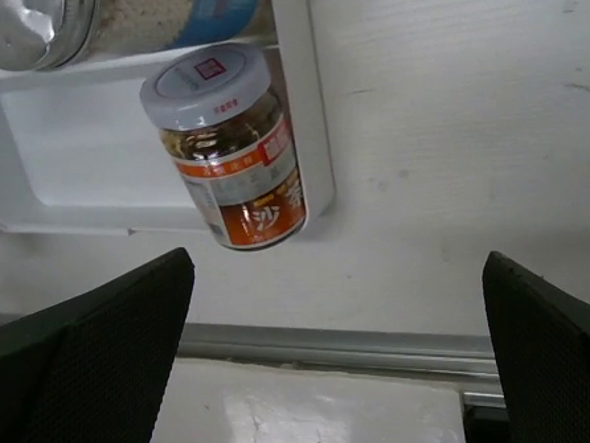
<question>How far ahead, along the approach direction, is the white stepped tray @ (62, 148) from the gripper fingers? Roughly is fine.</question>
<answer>The white stepped tray @ (62, 148) is 0.19 m ahead.</answer>
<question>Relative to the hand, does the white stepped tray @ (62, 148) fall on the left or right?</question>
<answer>Left, as far as I can tell.</answer>
